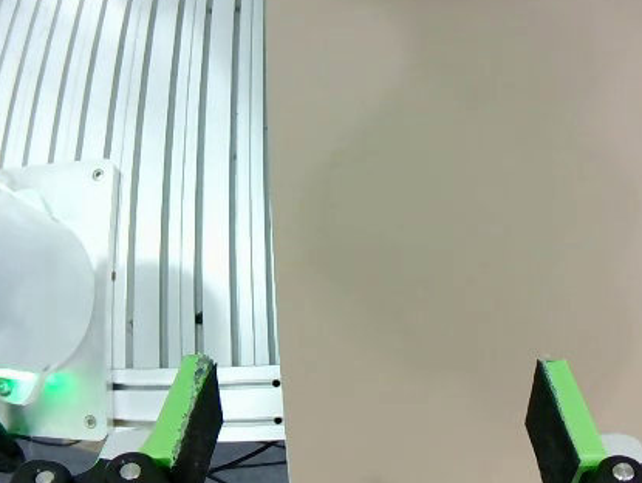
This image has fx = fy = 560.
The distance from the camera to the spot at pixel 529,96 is 0.339 m.
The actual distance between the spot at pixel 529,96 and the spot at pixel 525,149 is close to 0.040 m.
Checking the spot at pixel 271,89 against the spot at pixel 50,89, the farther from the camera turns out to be the spot at pixel 50,89.
